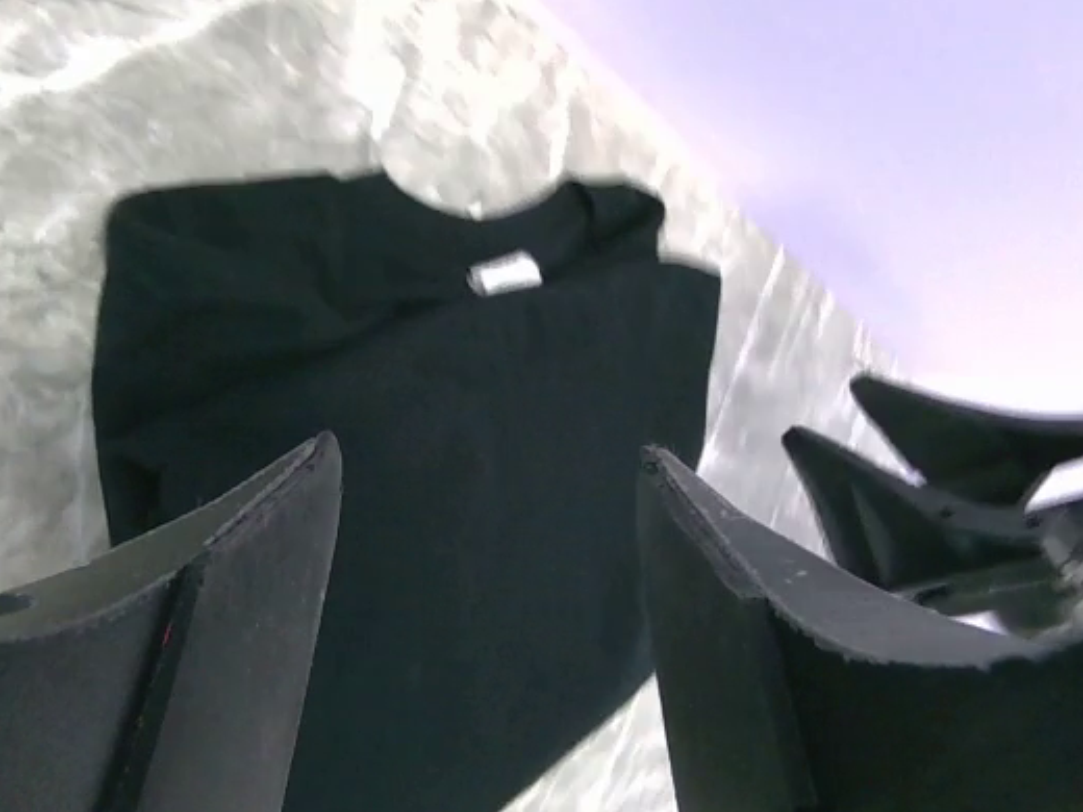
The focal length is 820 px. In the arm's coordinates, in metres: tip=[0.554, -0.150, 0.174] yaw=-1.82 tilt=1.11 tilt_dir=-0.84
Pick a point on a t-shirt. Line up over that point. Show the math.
T-shirt: at (284, 309)
Where the gripper would land: (142, 406)
Error right in the picture ≈ 0.047 m
Error up in the picture ≈ 0.031 m
Picture right, in the arm's axes = (cos(yaw), sin(yaw)) = (cos(-1.82), sin(-1.82)) = (-0.247, -0.969)
Picture up, in the arm's axes = (-sin(yaw), cos(yaw)) = (0.969, -0.247)
Move = error right × picture right + error up × picture up = 0.047 × (-0.247, -0.969) + 0.031 × (0.969, -0.247) = (0.018, -0.053) m
Target = tip + move = (0.554, -0.150) + (0.018, -0.053) = (0.572, -0.203) m
Length of the move = √(0.018² + (-0.053)²) = 0.056 m
Lined up to begin with (within 0.02 m)? 0.056 ≥ 0.02, so no
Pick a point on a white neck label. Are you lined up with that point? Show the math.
White neck label: at (515, 271)
Where the gripper would land: (142, 406)
Error right in the picture ≈ 0.163 m
Error up in the picture ≈ 0.051 m
Picture right, in the arm's axes = (cos(yaw), sin(yaw)) = (cos(-1.82), sin(-1.82)) = (-0.247, -0.969)
Picture up, in the arm's axes = (-sin(yaw), cos(yaw)) = (0.969, -0.247)
Move = error right × picture right + error up × picture up = 0.163 × (-0.247, -0.969) + 0.051 × (0.969, -0.247) = (0.009, -0.171) m
Target = tip + move = (0.554, -0.150) + (0.009, -0.171) = (0.563, -0.321) m
Length of the move = √(0.009² + (-0.171)²) = 0.171 m
Lined up (within 0.02 m)? 0.171 ≥ 0.02, so no
